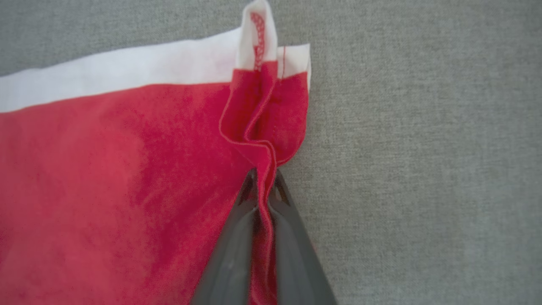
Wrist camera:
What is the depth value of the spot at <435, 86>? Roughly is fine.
10cm.
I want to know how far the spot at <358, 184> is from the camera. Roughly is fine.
10cm.
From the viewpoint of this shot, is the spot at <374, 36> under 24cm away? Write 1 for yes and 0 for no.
1
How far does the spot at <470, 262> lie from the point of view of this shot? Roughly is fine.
9cm.
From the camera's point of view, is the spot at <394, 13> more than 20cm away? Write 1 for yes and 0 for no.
0
